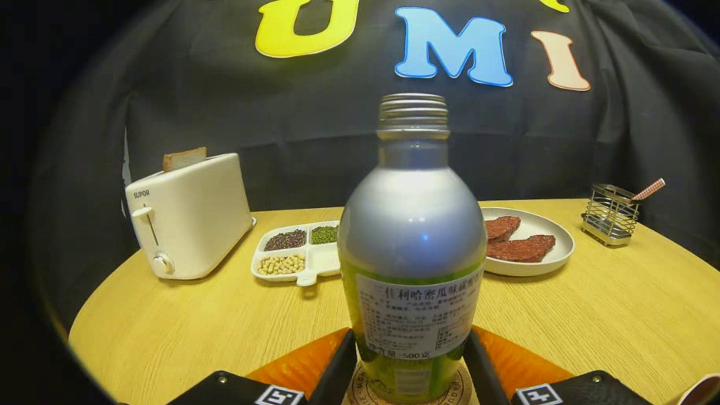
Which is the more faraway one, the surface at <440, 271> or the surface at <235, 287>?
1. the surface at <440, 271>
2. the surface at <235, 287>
2
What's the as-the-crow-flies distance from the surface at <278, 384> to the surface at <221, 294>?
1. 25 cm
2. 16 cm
1
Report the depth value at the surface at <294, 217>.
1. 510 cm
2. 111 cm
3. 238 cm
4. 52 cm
4
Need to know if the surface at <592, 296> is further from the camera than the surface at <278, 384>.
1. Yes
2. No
1
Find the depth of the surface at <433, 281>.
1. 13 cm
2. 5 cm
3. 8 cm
3
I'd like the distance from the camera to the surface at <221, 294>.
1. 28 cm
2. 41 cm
1
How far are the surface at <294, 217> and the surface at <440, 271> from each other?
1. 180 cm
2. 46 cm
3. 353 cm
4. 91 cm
2
